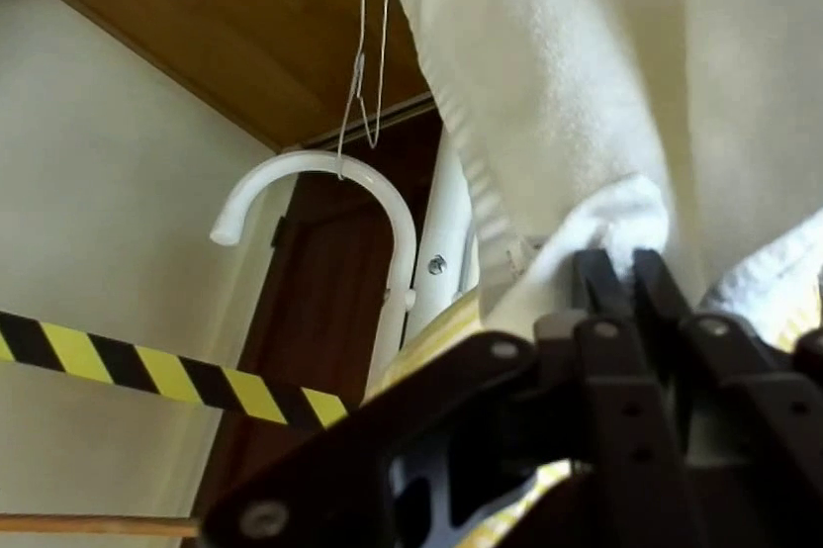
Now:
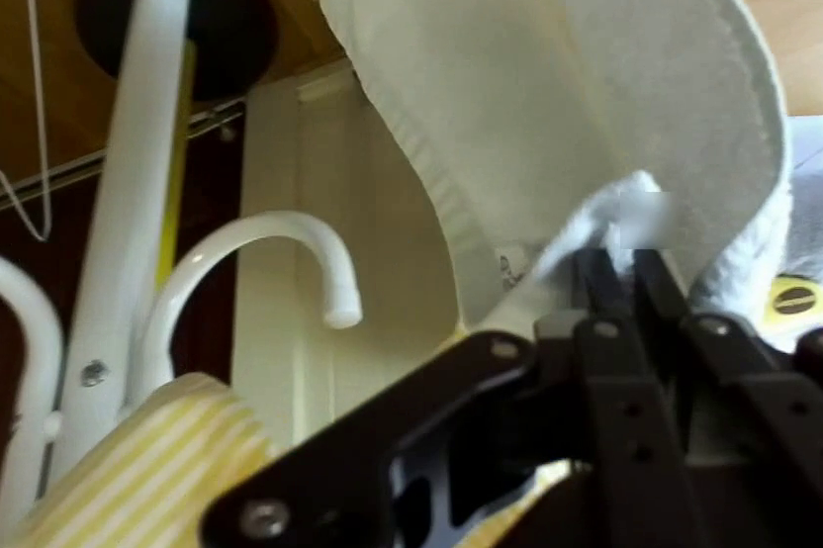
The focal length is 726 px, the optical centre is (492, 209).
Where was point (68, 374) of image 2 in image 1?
[420, 263]
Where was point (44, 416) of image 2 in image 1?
[404, 292]
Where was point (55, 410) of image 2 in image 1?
[411, 288]
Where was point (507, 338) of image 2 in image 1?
on the gripper
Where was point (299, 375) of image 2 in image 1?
hidden
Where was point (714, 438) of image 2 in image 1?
on the gripper
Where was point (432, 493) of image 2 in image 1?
on the gripper
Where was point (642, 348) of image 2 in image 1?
on the gripper
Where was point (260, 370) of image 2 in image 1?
hidden
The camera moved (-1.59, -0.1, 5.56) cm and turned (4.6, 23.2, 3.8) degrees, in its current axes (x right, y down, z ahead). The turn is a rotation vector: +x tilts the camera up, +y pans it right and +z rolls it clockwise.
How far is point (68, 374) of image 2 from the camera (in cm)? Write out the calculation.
In image 1: (420, 263)
Lens distortion: small
Corrected for the turn = (420, 263) rotated by (-4.6, -23.2, -3.8) degrees = (96, 351)
Disparity in x = 96 - 68 = 28 px
Pixels from centre = 96 - 492 = -396 px
Depth = (focal length × move right - pixels from centre × move ahead) / disparity = (726 × (-1.59) - (-396) × 5.56) / 28 = (-1154.34 - (-2201.76)) / 28 = 1047.42 / 28 = 37.4 cm
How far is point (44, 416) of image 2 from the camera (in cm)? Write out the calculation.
In image 1: (404, 292)
Lens distortion: small
Corrected for the turn = (404, 292) rotated by (-4.6, -23.2, -3.8) degrees = (77, 387)
Disparity in x = 77 - 44 = 33 px
Pixels from centre = 77 - 492 = -415 px
Depth = (focal length × move right - pixels from centre × move ahead) / disparity = (726 × (-1.59) - (-415) × 5.56) / 33 = (-1154.34 - (-2307.4)) / 33 = 1153.06 / 33 = 34.9 cm
